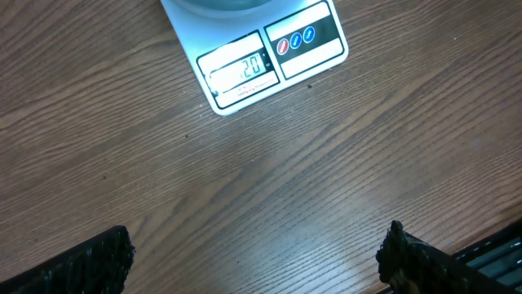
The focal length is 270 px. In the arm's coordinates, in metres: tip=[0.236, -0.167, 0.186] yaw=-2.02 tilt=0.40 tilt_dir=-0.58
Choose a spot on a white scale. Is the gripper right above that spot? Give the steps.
White scale: at (256, 51)
Going straight down, the gripper lands at: (251, 167)
Gap right in the image ≈ 0.004 m
Gap up in the image ≈ 0.118 m
Image right, in the arm's axes = (cos(yaw), sin(yaw)) = (cos(-2.02), sin(-2.02)) = (-0.434, -0.901)
Image up, in the arm's axes = (-sin(yaw), cos(yaw)) = (0.901, -0.434)
Move = gap right * image right + gap up * image up = 0.004 * (-0.434, -0.901) + 0.118 * (0.901, -0.434) = (0.105, -0.055) m
Goal = tip + move = (0.236, -0.167) + (0.105, -0.055) = (0.341, -0.222) m
Length of the move = sqrt(0.105^2 + (-0.055)^2) = 0.119 m
Lined up (within 0.02 m)? 0.119 >= 0.02, so no
